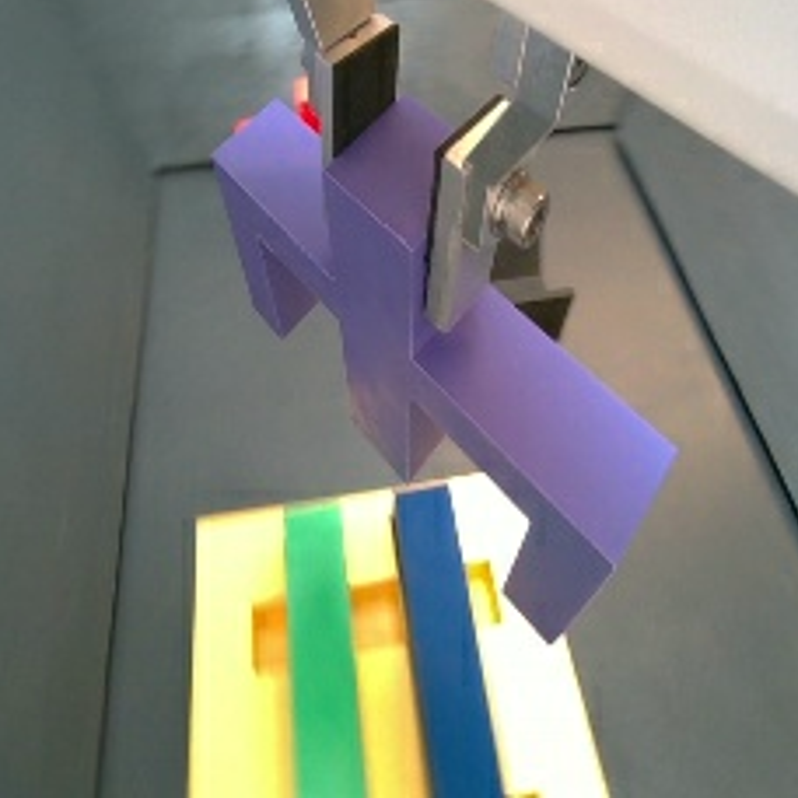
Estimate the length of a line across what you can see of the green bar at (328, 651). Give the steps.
True size ≈ 3.4 cm
Edge pixels: (293, 654), (352, 649)
Size in the image = √((352 - 293)² + (654 - 649)²) = 59 px
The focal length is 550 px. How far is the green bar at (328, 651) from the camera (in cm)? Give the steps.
Depth = focal length × true size / size in the image = 550 × 3.4 / 59 = 31.7 cm
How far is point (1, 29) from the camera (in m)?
0.51
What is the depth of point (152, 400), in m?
0.48
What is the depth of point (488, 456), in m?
0.16
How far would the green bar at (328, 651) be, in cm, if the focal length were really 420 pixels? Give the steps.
Depth = focal length × true size / size in the image = 420 × 3.4 / 59 = 24.2 cm
